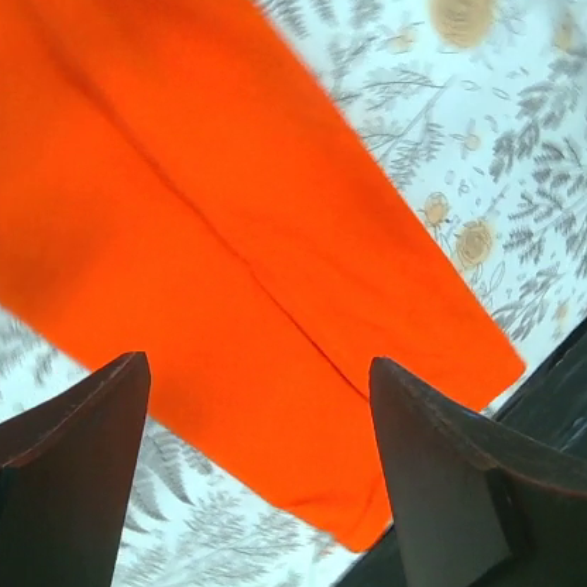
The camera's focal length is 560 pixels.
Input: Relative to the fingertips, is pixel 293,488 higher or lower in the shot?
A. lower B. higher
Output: A.
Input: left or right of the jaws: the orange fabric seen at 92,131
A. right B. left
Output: B.
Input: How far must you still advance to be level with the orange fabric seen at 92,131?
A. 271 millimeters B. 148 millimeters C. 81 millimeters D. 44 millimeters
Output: B.
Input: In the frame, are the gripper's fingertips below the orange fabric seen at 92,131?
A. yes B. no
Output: A.
